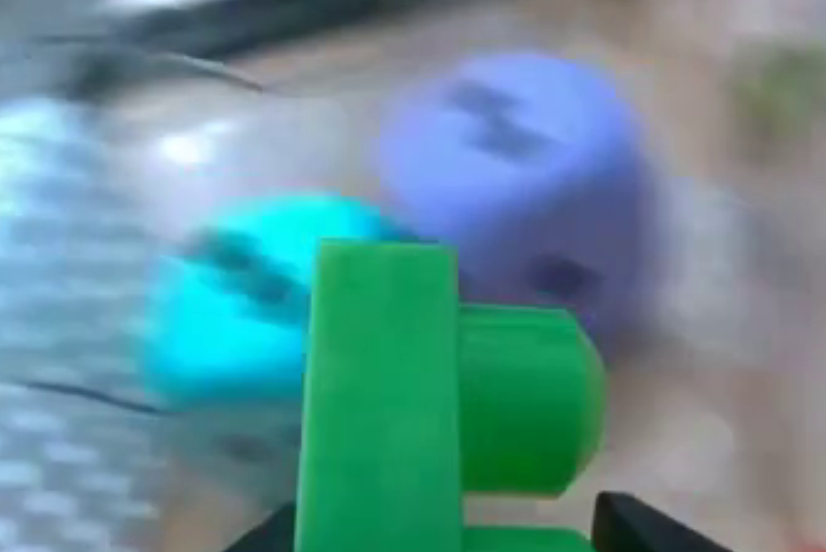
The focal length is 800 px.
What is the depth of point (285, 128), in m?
0.469
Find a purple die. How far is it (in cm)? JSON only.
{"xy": [513, 165], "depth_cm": 24.9}
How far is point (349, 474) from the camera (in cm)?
9.0
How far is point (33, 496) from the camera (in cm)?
25.5
